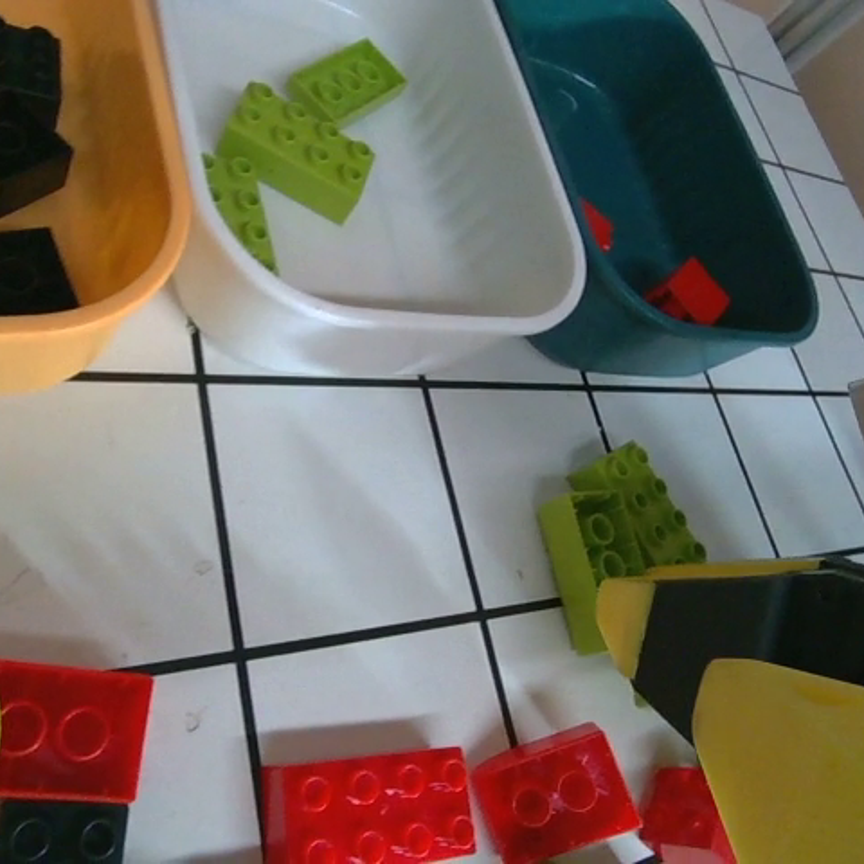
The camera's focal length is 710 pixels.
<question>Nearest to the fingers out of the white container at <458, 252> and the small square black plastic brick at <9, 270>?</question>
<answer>The small square black plastic brick</answer>
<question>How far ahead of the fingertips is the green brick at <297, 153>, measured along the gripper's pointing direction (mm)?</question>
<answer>253 mm</answer>
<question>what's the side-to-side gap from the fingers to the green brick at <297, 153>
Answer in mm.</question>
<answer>18 mm left</answer>
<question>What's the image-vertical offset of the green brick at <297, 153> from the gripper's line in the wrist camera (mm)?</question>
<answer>46 mm up</answer>
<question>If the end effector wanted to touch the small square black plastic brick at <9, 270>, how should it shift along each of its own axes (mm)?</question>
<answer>103 mm left; 20 mm up; 151 mm forward</answer>
